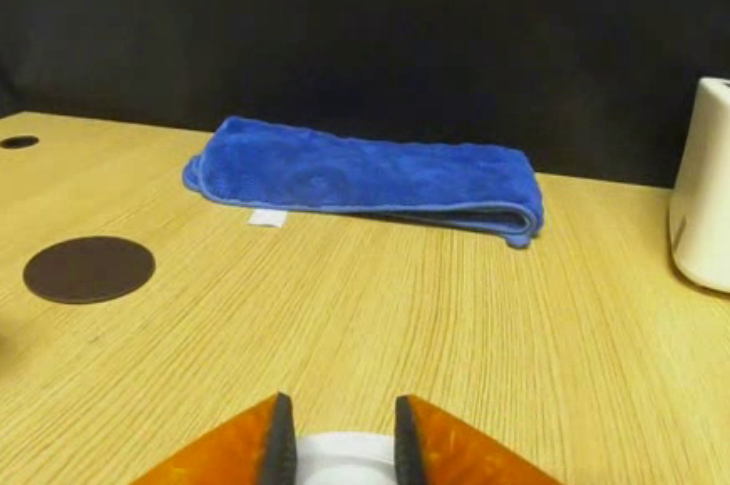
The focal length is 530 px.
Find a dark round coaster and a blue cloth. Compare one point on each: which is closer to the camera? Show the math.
Dark round coaster: at (86, 271), depth ~ 34.1 cm
Blue cloth: at (278, 166), depth ~ 50.3 cm
Compare the depths: 34.1 < 50.3
Closer to the camera: dark round coaster
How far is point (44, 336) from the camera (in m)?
0.268
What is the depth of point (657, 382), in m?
0.242
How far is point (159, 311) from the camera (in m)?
0.306
